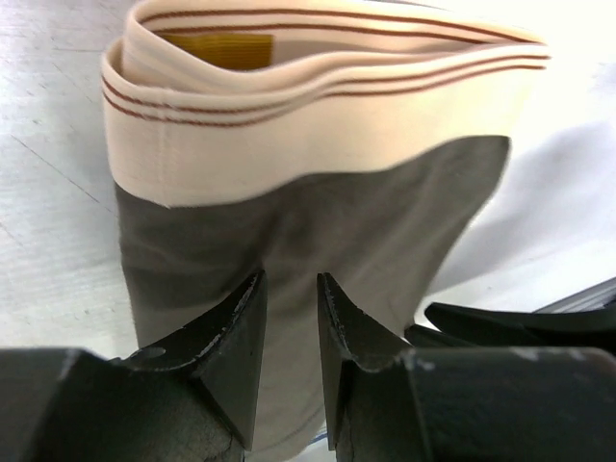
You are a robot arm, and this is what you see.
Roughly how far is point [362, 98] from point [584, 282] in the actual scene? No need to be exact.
467 mm
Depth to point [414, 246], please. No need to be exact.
197 mm
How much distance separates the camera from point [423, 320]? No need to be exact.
286 mm
